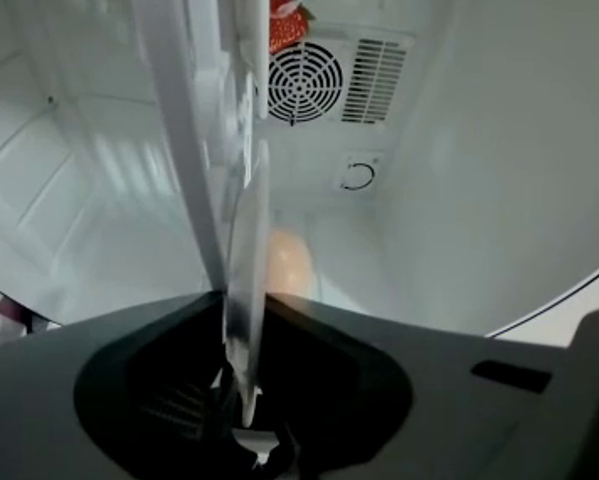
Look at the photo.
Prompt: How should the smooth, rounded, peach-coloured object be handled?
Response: It should be held gently and with light pressure, in case it is fragile.

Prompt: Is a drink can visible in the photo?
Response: No, there is no drink can in view.

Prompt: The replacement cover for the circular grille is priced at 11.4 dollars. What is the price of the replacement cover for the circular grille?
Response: 11.4 dollars

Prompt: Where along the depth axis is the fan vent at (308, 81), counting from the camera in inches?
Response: 7.6 in

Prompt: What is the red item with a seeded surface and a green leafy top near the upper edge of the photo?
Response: A strawberry

